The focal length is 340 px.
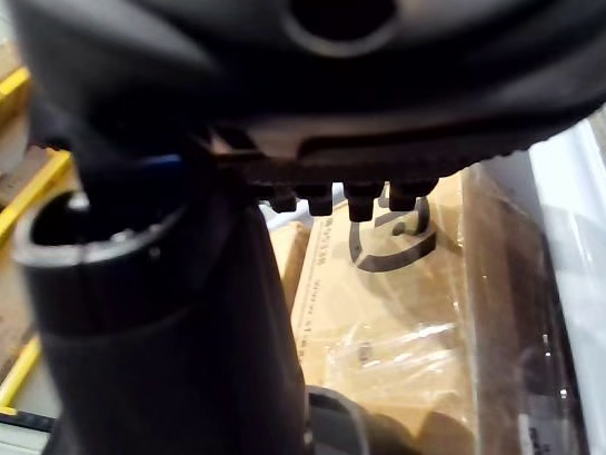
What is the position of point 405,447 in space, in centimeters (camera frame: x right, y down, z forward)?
(3.2, 7.0, 10.5)

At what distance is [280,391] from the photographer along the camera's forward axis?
7.0 centimetres

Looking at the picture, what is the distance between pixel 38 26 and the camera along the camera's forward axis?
0.161ft

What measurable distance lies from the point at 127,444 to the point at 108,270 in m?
0.032

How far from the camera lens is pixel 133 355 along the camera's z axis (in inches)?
2.03

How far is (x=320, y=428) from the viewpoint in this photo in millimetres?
113

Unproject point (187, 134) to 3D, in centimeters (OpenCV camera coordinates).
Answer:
(-1.9, -1.5, 5.5)

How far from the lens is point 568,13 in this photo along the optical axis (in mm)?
47

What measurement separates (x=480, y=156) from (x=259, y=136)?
0.038m

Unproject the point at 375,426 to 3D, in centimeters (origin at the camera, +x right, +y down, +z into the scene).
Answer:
(2.3, 6.3, 10.4)

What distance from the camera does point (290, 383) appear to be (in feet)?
0.244

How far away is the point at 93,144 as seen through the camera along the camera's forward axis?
5.4 centimetres

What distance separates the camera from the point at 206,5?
0.149 feet

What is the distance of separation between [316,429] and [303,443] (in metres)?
0.040

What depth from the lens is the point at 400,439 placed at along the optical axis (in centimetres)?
10.8

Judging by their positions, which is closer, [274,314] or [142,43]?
[142,43]

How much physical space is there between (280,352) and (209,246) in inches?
1.19

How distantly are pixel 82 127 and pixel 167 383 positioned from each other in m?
0.043

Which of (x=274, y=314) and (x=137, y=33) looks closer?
(x=137, y=33)

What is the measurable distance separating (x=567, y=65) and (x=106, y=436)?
3.77 inches
